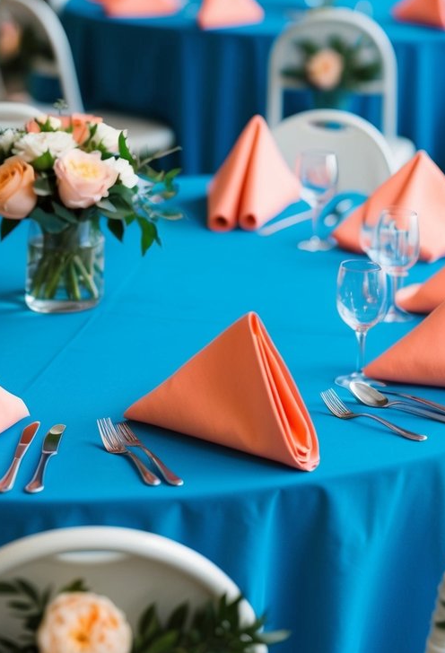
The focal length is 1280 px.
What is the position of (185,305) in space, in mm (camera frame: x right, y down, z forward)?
(-65, -37, 2220)

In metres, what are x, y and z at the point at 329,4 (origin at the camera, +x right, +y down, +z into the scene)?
(0.42, -1.26, 4.94)

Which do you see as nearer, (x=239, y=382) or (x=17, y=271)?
(x=239, y=382)

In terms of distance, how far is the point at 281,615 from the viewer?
1758 millimetres

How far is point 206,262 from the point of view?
243cm

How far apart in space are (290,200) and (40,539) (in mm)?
1539

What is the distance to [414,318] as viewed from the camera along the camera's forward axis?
85.2 inches

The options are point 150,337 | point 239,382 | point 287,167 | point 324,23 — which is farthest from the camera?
point 324,23

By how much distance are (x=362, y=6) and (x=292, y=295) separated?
9.87 ft

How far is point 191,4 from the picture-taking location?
5.08 m

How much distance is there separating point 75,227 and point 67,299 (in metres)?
0.15

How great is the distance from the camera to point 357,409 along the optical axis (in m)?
1.83

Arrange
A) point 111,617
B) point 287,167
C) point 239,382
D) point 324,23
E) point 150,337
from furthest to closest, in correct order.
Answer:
point 324,23 > point 287,167 > point 150,337 > point 239,382 > point 111,617

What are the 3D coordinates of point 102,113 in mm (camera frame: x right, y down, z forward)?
(-472, -839, 4995)

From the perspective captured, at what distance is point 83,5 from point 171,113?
713mm

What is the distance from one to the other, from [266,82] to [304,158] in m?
2.19

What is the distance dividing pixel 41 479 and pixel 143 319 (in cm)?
58

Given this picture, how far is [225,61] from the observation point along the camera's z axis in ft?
14.9

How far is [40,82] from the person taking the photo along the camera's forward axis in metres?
5.04

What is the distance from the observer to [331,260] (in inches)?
96.0

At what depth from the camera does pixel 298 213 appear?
2.72m

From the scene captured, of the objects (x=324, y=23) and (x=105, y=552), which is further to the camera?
(x=324, y=23)

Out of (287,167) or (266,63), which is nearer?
(287,167)
